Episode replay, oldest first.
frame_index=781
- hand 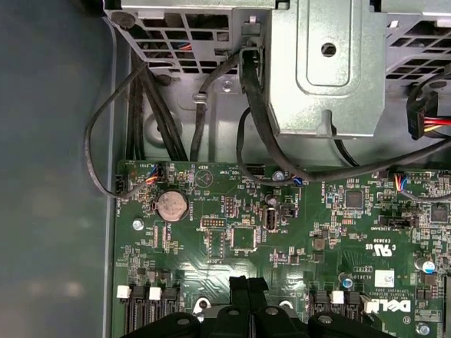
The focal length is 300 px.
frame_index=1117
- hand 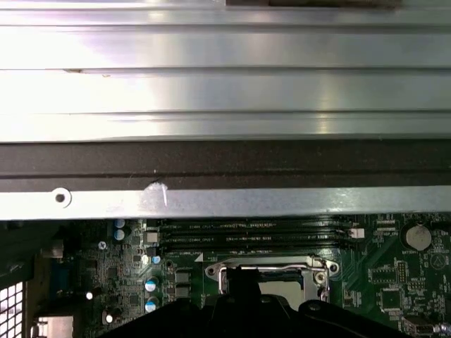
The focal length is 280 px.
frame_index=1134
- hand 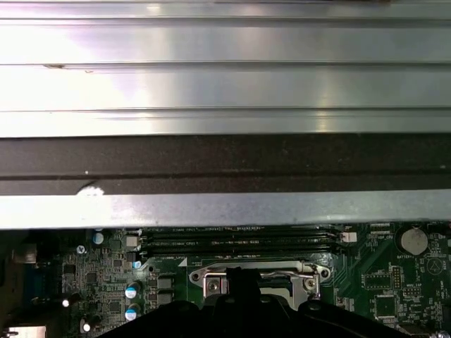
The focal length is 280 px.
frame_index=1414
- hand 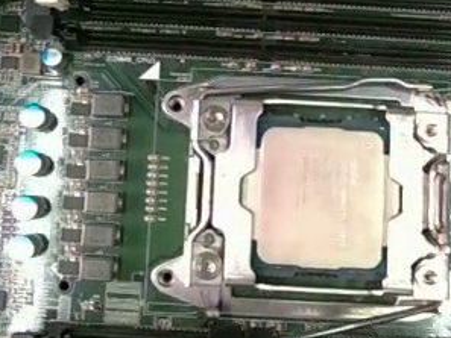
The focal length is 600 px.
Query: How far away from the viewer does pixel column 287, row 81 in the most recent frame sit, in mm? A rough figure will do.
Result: 196 mm
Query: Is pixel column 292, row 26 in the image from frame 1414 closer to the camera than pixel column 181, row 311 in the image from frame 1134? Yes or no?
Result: No
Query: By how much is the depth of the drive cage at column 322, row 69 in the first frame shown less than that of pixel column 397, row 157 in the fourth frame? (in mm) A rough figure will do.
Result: 66 mm
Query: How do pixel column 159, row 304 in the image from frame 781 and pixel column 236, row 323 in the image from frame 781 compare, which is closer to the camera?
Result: Pixel column 236, row 323 in the image from frame 781
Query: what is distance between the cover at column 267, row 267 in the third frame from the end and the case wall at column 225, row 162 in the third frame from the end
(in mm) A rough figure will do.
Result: 165 mm
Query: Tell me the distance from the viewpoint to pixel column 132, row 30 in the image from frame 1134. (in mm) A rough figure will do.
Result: 234 mm
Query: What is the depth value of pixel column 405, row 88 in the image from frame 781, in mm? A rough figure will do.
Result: 220 mm
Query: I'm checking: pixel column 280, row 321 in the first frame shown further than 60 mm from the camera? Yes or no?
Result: Yes
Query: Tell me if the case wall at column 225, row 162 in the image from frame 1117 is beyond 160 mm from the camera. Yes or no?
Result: No
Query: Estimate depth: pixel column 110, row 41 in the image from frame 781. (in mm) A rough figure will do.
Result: 198 mm
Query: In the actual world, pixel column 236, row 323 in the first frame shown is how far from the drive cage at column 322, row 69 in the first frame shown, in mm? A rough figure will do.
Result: 103 mm
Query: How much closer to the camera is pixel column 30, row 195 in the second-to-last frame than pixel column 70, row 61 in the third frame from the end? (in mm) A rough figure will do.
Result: 187 mm
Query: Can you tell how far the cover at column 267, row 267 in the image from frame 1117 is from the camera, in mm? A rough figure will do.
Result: 211 mm
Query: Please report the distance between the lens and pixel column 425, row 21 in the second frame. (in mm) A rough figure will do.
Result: 248 mm
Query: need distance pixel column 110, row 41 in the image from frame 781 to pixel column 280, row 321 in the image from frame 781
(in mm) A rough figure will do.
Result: 190 mm
